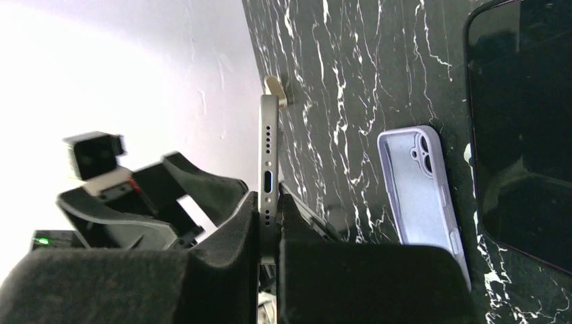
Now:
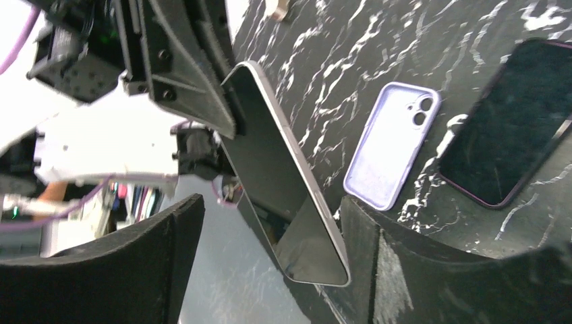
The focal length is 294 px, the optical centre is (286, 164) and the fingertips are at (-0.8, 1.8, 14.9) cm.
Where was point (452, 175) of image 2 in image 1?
[500, 233]
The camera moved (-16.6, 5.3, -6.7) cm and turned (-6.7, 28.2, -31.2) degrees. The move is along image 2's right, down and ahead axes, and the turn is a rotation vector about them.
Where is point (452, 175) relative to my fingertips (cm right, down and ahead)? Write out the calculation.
In image 1: (500, 233)
Lens distortion: small
With the camera's turn undone = (500, 233) rotated by (6.7, -28.2, 31.2) degrees = (286, 238)
Parallax in x = 286 - 452 = -166 px
Pixels from centre = 286 - 286 = 0 px
Depth = (focal length * move right - pixels from centre * move ahead) / parallax = (294 * (-16.6) - 0 * (-6.7)) / (-166) = (-4880.4 - 0) / (-166) = -4880.4 / (-166) = 29.4 cm
Right of the camera ≈ 16.8 cm
Down from the camera ≈ 1.1 cm
From the fingertips = (right, down, depth) - fingertips = (16.8, 1.1, 29.4) - (-0.8, 1.8, 14.9) = (17.6, -0.7, 14.5) cm
If I closed now, would that point be between the fingertips? no
